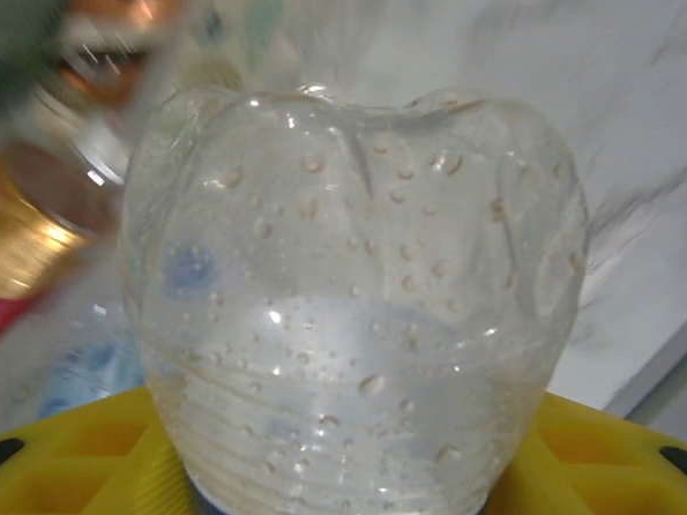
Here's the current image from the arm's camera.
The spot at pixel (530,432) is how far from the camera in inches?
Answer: approximately 2.7 in
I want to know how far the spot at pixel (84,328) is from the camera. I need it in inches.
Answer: approximately 9.6 in
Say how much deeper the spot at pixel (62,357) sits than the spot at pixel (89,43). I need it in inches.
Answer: approximately 2.4 in
